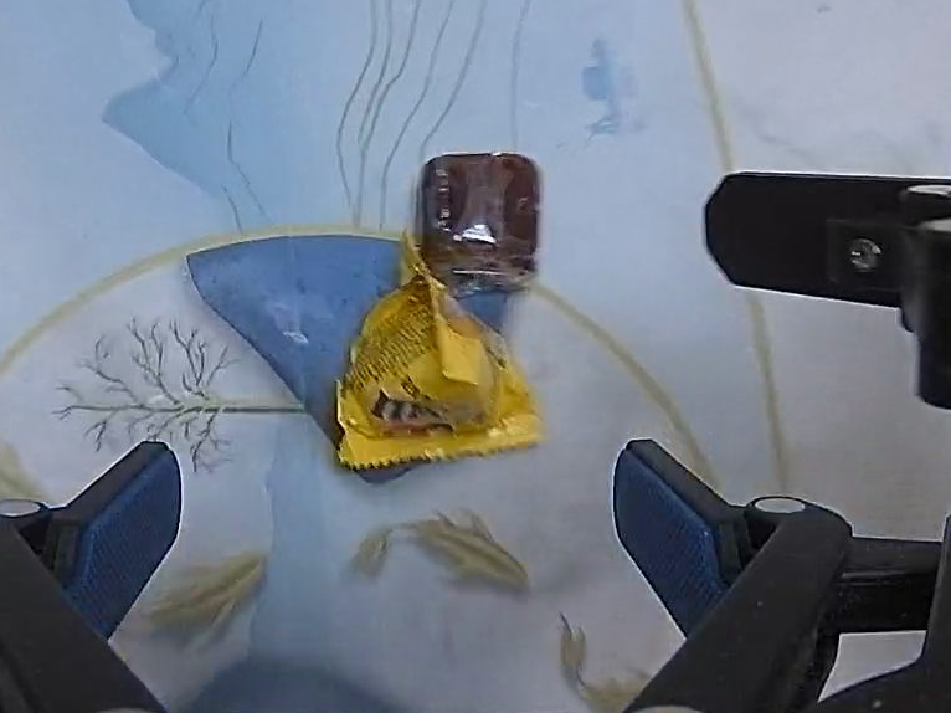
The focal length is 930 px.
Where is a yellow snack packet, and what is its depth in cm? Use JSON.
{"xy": [432, 386], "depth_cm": 22.5}
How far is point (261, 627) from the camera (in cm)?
23.2
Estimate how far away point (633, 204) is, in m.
0.290
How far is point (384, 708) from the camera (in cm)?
23.1
